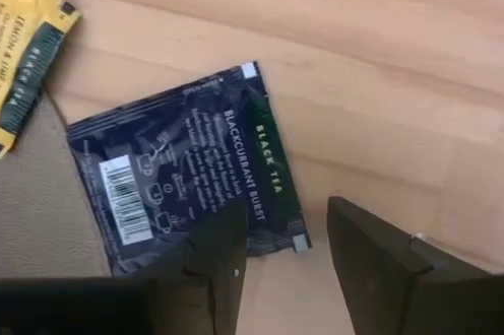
Operator: Would moving right or moving left take the gripper toward the dark blue tea packet at pixel (x=179, y=152)?
Robot: left
Operator: Image question: is the yellow tea packet at pixel (x=5, y=16) up or down from the dark blue tea packet at pixel (x=179, y=152)?
Robot: up
Operator: Which way, left or right, should the yellow tea packet at pixel (x=5, y=16) be dragged across the image to reach the dark blue tea packet at pixel (x=179, y=152)?
Robot: right
